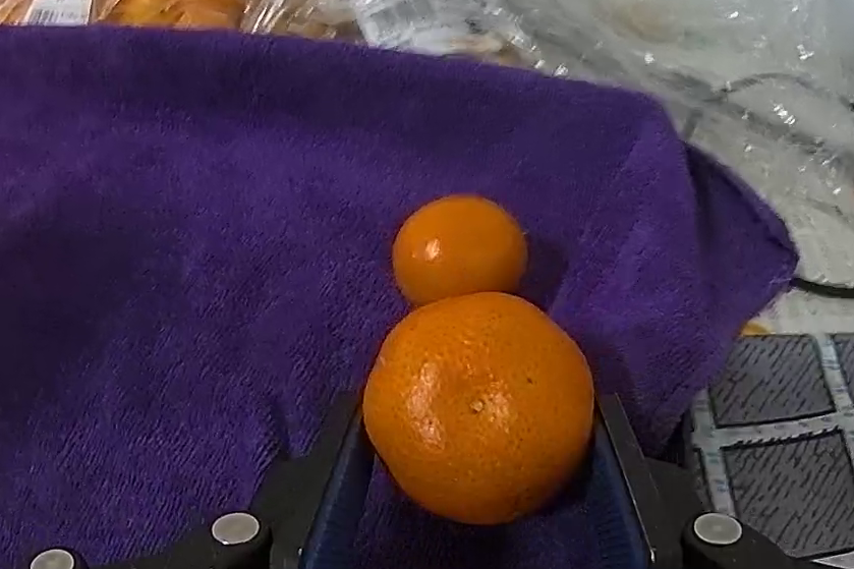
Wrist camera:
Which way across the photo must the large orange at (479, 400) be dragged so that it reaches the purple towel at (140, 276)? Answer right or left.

Left

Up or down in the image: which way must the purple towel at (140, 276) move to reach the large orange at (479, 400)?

Down

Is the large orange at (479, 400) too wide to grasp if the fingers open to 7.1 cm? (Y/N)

N

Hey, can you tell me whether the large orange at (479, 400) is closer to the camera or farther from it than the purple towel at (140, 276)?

Closer

